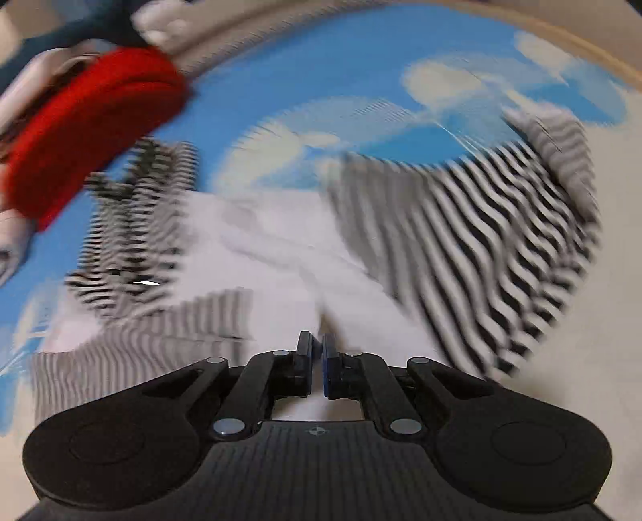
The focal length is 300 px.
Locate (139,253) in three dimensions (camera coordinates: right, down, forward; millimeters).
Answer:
(-224, -21, 325)

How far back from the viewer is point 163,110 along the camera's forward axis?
0.54m

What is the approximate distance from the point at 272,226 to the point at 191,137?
0.35 meters

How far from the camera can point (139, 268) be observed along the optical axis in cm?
30.9

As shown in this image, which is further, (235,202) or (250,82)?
(250,82)

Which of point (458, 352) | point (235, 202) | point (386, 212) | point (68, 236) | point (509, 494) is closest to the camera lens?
point (509, 494)

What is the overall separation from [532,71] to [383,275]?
0.47 meters

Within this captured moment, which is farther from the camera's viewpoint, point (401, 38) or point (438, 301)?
point (401, 38)

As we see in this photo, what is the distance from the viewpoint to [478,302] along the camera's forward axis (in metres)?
0.20

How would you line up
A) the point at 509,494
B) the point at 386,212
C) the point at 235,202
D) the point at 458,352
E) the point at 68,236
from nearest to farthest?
the point at 509,494 < the point at 458,352 < the point at 386,212 < the point at 235,202 < the point at 68,236

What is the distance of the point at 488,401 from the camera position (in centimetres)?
6.1

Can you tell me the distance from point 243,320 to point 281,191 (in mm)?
160

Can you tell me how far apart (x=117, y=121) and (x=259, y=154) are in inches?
16.93

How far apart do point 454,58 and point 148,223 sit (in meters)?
0.56

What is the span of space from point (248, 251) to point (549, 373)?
0.27m

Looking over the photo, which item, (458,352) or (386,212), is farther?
(386,212)

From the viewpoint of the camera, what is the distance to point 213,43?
31.44 inches

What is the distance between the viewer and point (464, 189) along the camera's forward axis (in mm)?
247

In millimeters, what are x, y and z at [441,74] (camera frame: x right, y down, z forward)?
(190, -305, 367)

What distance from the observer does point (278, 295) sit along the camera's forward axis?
0.22 metres

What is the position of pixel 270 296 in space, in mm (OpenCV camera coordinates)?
(-37, 19, 222)

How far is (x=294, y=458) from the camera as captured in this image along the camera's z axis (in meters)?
0.05

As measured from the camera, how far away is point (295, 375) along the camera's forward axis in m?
0.09
